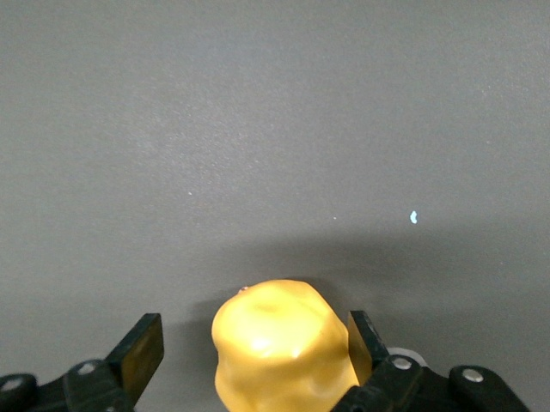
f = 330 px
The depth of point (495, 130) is 18.4cm.
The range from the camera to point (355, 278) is 18.8cm.
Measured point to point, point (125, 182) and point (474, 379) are 18.5cm apart.
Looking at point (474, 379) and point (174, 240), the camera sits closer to point (474, 379).
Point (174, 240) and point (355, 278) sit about 10.5cm from each other.
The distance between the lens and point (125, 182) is 19.2cm.
